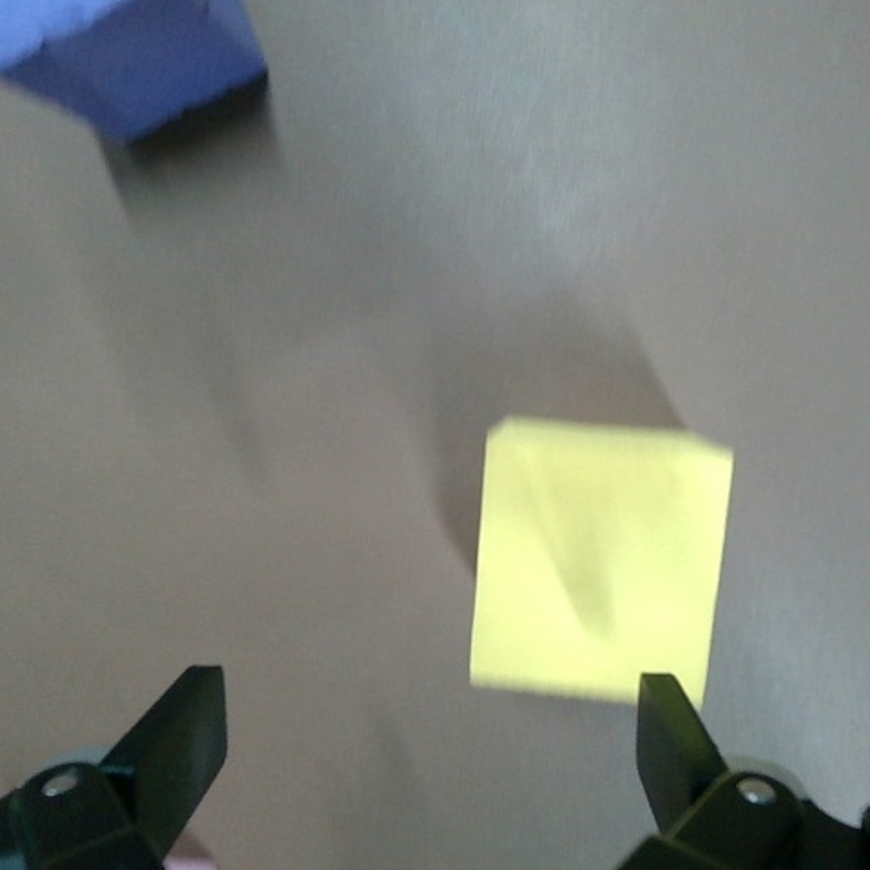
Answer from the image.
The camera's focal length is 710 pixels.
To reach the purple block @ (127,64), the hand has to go left.
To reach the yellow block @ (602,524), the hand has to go right.
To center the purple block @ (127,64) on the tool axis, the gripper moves 0.09 meters to the left and 0.17 meters up.
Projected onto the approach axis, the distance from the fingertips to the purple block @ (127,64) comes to 0.05 meters.
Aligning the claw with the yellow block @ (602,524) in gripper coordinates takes 0.04 meters to the right and 0.04 meters up.
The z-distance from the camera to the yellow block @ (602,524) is 0.17 meters.
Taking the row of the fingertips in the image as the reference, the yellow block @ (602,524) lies above it.
